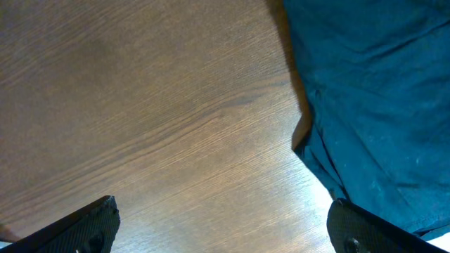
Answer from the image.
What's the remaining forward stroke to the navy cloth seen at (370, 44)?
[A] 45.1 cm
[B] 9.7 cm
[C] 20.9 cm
[C] 20.9 cm
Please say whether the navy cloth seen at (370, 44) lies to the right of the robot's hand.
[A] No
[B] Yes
[B] Yes
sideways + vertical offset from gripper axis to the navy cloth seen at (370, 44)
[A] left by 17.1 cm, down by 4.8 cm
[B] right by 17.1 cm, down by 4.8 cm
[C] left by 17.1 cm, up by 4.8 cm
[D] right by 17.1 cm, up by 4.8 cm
[D] right by 17.1 cm, up by 4.8 cm
